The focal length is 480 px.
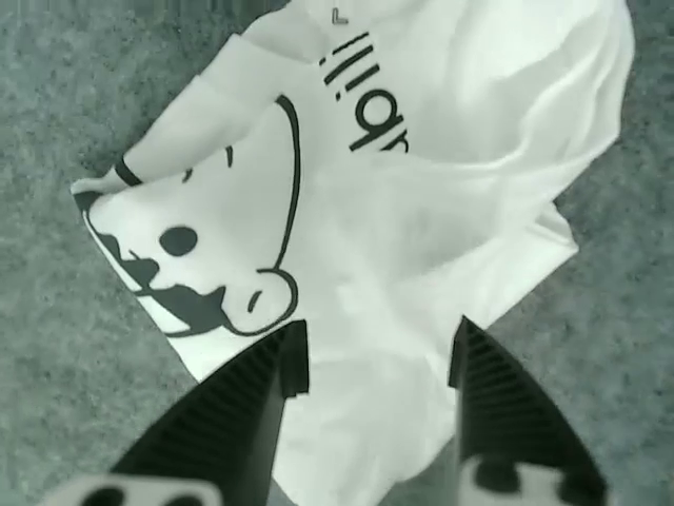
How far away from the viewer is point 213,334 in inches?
7.14

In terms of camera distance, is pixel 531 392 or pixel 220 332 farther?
pixel 220 332

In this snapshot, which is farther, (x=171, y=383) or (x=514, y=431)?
(x=171, y=383)

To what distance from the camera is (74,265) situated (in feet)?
0.572

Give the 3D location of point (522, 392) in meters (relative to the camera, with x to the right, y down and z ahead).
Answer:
(0.037, 0.027, 0.092)

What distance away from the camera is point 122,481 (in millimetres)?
73

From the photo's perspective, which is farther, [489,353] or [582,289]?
[582,289]

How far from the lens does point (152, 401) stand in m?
0.198

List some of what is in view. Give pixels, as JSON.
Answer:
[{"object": "white shirt", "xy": [442, 190]}]

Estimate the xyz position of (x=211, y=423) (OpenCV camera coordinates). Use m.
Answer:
(-0.023, 0.034, 0.094)

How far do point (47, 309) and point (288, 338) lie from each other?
11.1 centimetres

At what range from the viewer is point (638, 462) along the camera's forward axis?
8.09 inches

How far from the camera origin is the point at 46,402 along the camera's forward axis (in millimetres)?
200

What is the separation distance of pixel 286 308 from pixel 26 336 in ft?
0.338

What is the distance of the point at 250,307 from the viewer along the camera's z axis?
17.6 centimetres

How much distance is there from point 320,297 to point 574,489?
0.112m

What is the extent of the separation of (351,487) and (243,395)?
0.120 metres

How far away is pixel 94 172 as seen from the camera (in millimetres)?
163
